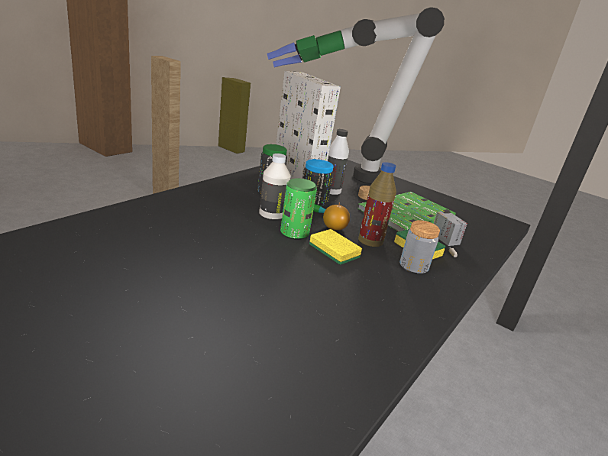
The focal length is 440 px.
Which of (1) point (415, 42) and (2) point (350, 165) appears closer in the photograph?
(1) point (415, 42)

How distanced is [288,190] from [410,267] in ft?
0.988

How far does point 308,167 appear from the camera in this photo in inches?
43.88

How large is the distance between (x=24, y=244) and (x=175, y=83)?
2083mm

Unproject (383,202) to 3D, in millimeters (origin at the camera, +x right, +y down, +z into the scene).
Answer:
(170, -56, 951)

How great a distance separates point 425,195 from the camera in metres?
1.346

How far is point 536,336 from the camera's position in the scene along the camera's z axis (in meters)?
2.285

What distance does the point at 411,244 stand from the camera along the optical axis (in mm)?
897

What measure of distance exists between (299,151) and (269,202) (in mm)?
251

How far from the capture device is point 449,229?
3.447 feet

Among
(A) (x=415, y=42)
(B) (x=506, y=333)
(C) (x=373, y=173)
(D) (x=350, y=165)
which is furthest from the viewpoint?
(B) (x=506, y=333)

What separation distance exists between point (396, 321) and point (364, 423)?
235 mm

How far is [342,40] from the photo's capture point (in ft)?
4.221

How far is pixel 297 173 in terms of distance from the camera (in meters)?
1.244

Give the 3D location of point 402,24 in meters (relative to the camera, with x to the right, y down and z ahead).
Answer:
(0.269, -0.555, 1.204)

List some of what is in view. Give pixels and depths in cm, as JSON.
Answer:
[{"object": "can", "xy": [298, 208], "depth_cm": 94.1}, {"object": "bottle", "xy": [338, 160], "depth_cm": 120.4}]

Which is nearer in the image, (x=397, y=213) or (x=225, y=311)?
(x=225, y=311)

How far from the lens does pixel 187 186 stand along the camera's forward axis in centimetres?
115.1
